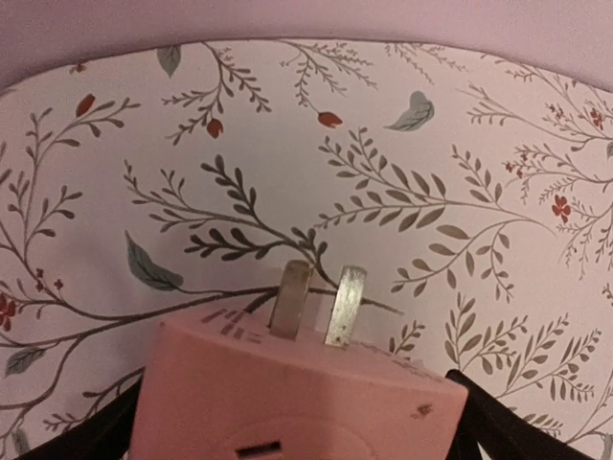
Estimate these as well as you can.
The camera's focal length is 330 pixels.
Say which is more distant from the camera: the spot at [331, 80] or the spot at [304, 430].

spot at [331, 80]

Say which is more distant from the camera: the spot at [214, 48] or the spot at [99, 336].

spot at [214, 48]

How much distance separates the camera from the spot at [416, 151]? Use metres. Number only.

0.123

Say whether the spot at [494, 396] is located less than 0.2 m from the camera that shot this. Yes or no?

yes

How far away does the spot at [185, 259] sit from the point where this was shot? Use metres. Number only.

0.106

